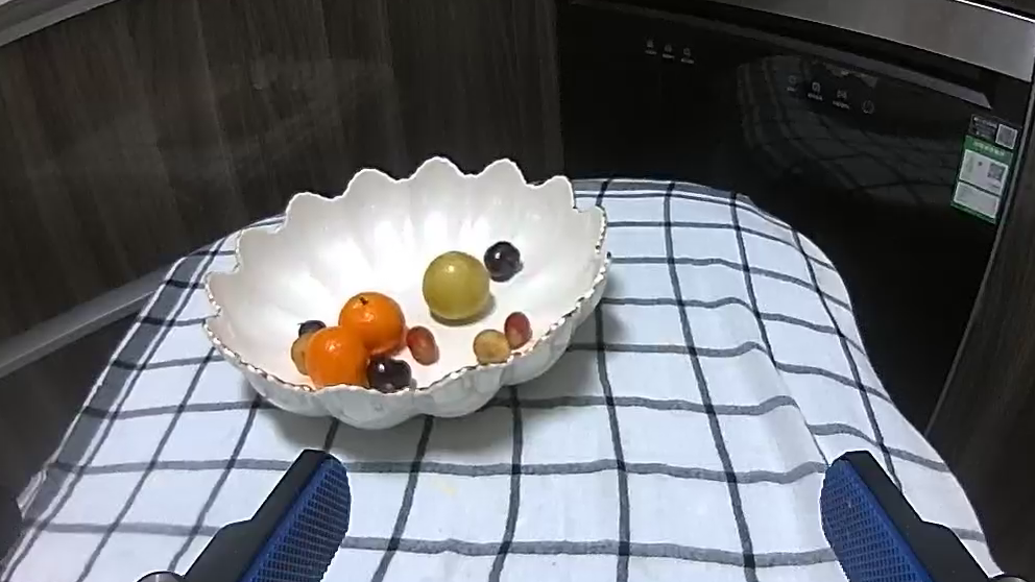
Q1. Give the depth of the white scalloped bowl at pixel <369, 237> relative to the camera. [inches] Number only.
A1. 20.4

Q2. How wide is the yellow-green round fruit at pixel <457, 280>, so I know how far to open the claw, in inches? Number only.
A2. 1.8

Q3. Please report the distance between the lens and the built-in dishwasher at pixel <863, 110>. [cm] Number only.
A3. 52.5

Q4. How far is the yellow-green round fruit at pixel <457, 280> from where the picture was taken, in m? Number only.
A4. 0.435

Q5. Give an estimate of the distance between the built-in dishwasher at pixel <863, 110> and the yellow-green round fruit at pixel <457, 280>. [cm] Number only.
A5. 37.9

